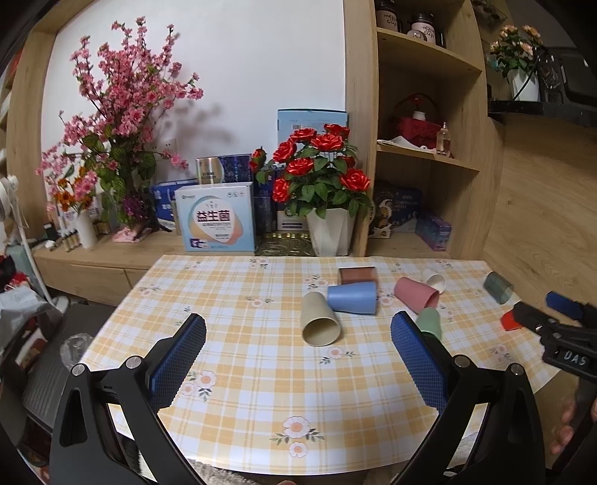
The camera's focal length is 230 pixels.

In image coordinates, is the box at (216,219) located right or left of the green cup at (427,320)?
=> left
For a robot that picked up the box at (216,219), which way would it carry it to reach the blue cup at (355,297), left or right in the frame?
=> right
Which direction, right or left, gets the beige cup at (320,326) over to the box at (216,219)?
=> left
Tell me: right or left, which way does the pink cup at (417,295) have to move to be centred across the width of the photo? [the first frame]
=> left
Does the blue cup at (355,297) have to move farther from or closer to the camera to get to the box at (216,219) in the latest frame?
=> farther
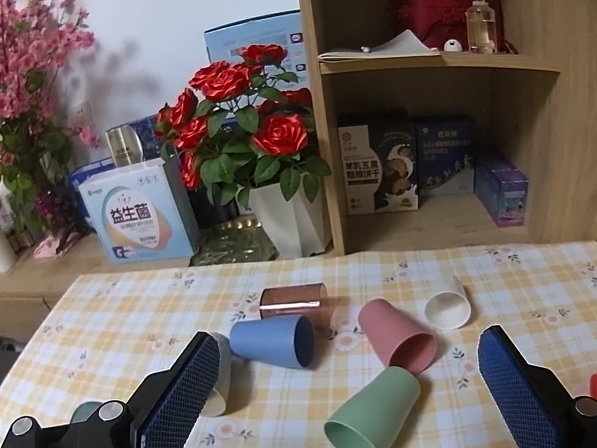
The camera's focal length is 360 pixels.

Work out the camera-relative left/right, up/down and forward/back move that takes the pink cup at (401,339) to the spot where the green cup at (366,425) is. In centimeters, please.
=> left: 4.6, down: 6.4 and back: 9.1
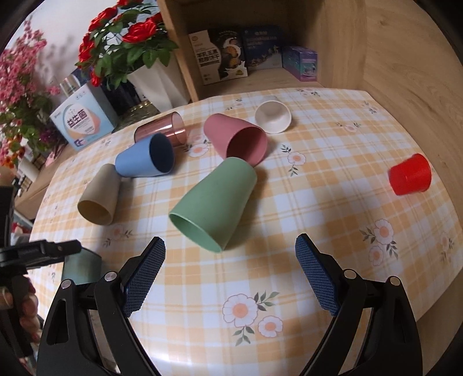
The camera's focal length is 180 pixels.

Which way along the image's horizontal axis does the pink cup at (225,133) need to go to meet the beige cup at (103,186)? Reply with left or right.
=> left
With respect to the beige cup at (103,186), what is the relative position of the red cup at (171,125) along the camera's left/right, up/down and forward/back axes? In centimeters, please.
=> right: 11.0, up: 10.9 and forward: 4.3
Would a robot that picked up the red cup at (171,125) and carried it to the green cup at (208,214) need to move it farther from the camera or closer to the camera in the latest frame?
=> closer
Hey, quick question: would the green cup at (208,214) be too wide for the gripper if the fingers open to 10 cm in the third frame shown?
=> no
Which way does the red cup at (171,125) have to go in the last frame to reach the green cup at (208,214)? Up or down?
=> down
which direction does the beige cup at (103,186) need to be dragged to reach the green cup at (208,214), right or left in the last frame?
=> right
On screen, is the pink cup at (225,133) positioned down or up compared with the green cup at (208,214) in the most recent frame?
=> up
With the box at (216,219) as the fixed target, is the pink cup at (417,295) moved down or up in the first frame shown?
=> up
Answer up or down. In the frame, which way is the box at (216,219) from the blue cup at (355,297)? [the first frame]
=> up
